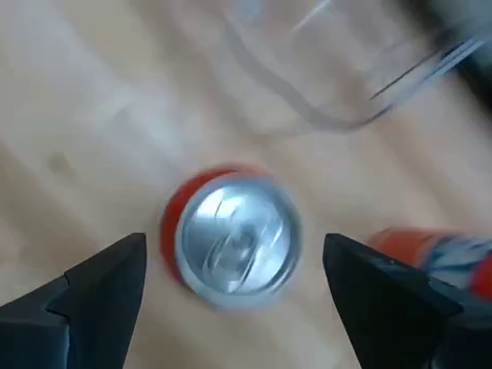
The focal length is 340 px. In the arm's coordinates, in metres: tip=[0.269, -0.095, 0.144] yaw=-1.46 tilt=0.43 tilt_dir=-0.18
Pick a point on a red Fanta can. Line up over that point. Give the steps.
Red Fanta can: pixel (231, 238)
Where the gripper would land: (198, 229)
Offset right in the image: about 0.021 m
Offset up in the image: about -0.006 m
Image right, in the arm's axes = (cos(yaw), sin(yaw)) = (cos(-1.46), sin(-1.46)) = (0.111, -0.994)
Image up, in the arm's axes = (-sin(yaw), cos(yaw)) = (0.994, 0.111)
Move = offset right * image right + offset up * image up = 0.021 * (0.111, -0.994) + (-0.006) * (0.994, 0.111) = (-0.004, -0.022) m
New position = tip + move = (0.269, -0.095) + (-0.004, -0.022) = (0.265, -0.117) m
Length of the move = sqrt((-0.004)^2 + (-0.022)^2) = 0.022 m
Already lined up (within 0.02 m)? 0.022 >= 0.02, so no
